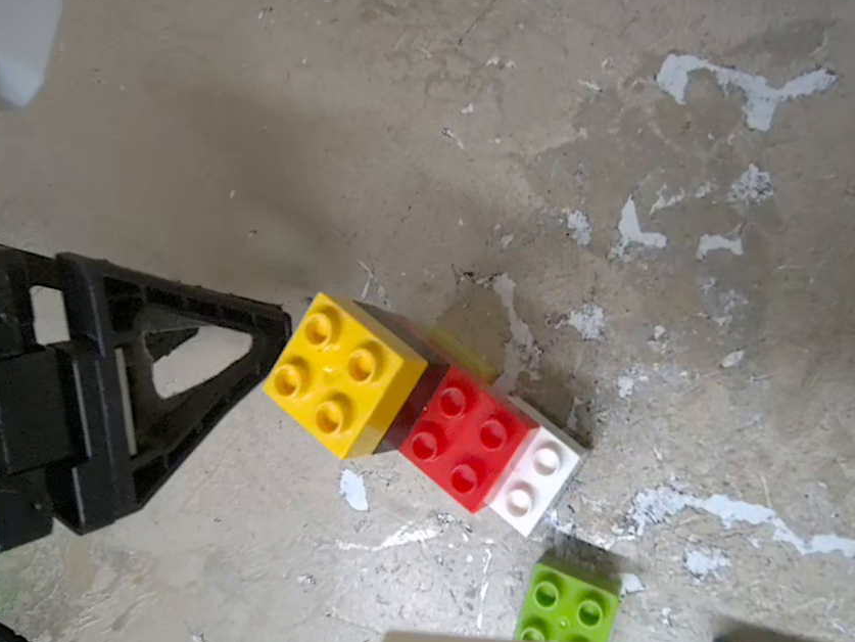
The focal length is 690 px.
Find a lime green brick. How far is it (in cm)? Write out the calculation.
Location: (571, 606)
Edges: (526, 596), (613, 620)
Span in the image = sqrt((613 - 526)^2 + (620 - 596)^2) = 90 px
Physical span: about 3.1 cm
Distance = focal length * physical span / span in the image = 690 * 3.1 / 90 = 23.8 cm
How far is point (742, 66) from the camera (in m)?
0.253
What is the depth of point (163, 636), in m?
0.317
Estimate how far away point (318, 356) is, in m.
0.191
